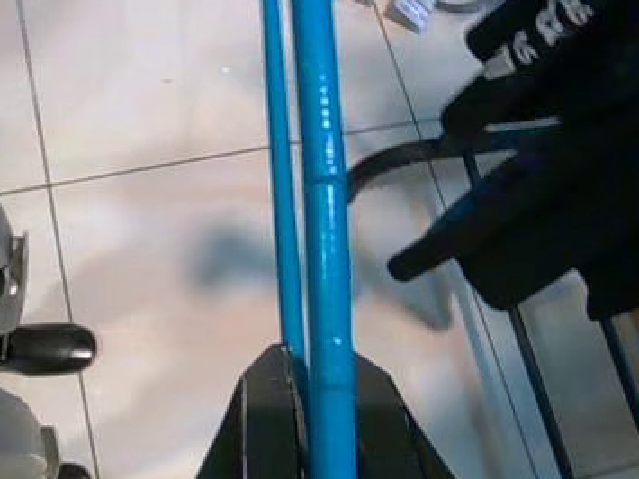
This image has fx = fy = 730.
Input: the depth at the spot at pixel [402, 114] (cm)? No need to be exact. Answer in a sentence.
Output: Looking through the camera, the spot at pixel [402, 114] is about 108cm away.
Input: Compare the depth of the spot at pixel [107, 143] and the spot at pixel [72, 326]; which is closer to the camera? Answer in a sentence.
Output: Comparing how far the spot at pixel [107, 143] and the spot at pixel [72, 326] are from the camera, the nearer is the spot at pixel [72, 326].
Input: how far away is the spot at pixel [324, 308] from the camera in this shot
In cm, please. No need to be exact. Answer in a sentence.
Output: The spot at pixel [324, 308] lies at roughly 7cm from the camera.
